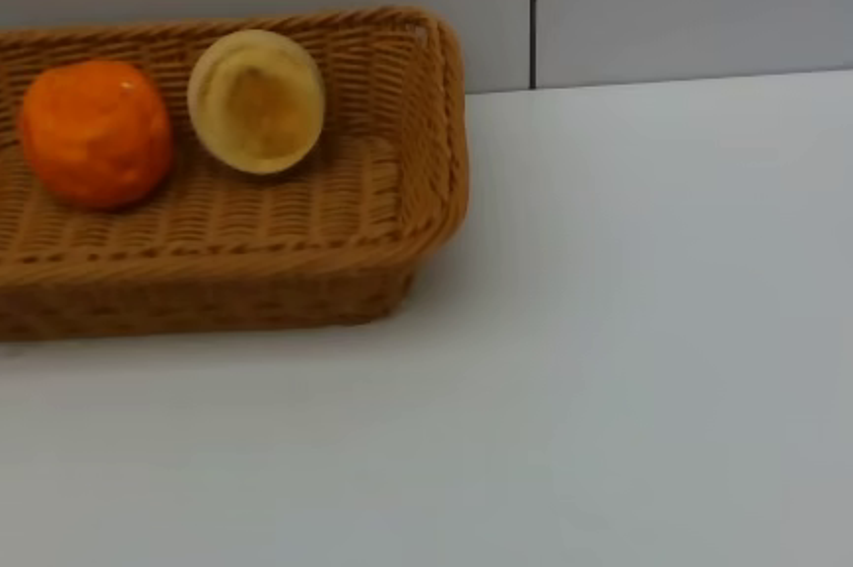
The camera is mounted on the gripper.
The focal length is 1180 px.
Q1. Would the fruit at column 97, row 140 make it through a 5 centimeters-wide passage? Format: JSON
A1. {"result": false}

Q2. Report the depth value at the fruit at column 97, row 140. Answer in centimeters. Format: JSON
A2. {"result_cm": 54.7}

